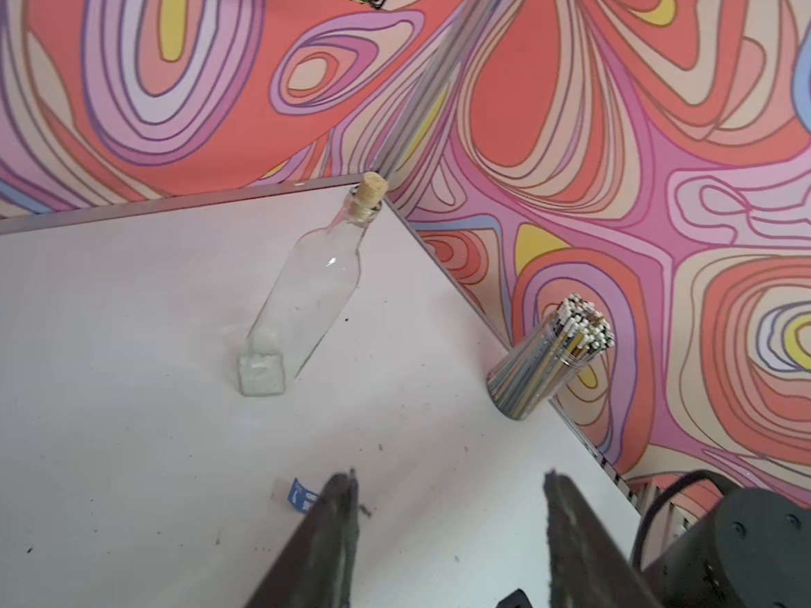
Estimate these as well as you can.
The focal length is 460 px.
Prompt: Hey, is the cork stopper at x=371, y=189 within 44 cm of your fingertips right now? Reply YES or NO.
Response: YES.

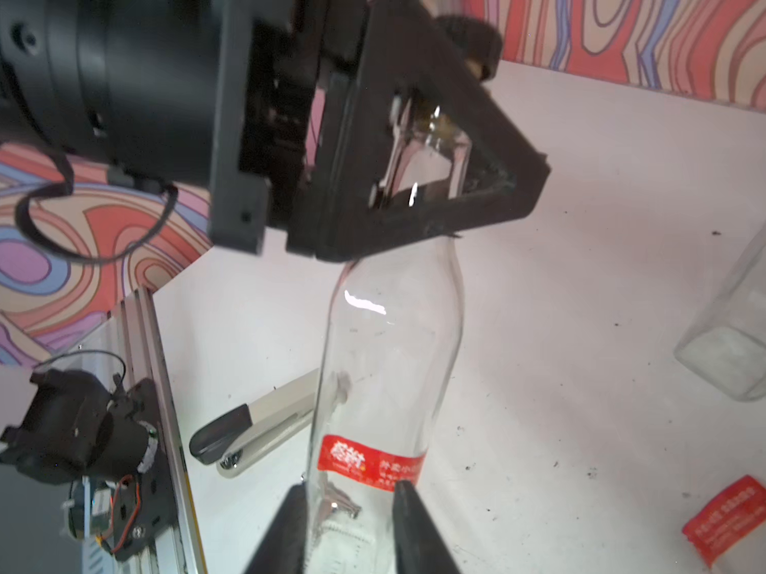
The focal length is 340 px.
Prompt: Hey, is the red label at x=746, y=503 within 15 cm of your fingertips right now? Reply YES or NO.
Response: NO.

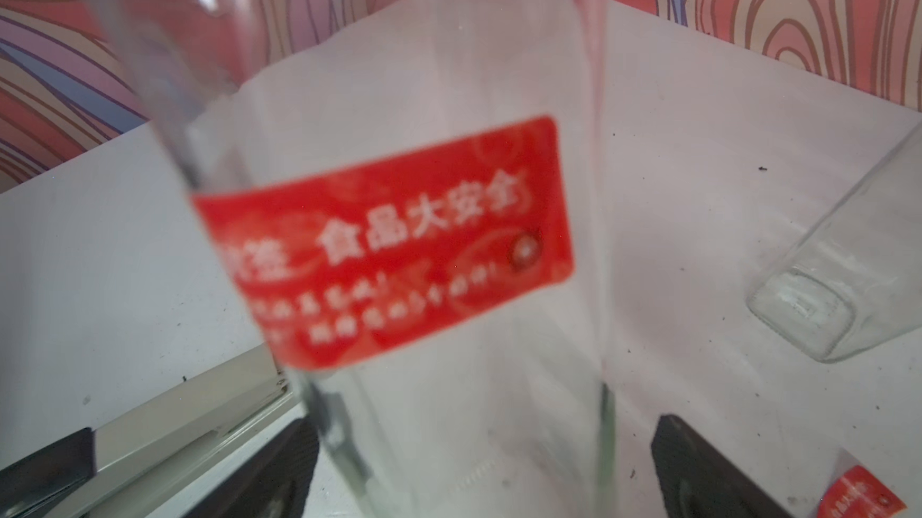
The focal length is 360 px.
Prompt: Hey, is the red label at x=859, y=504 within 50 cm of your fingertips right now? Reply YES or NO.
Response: YES.

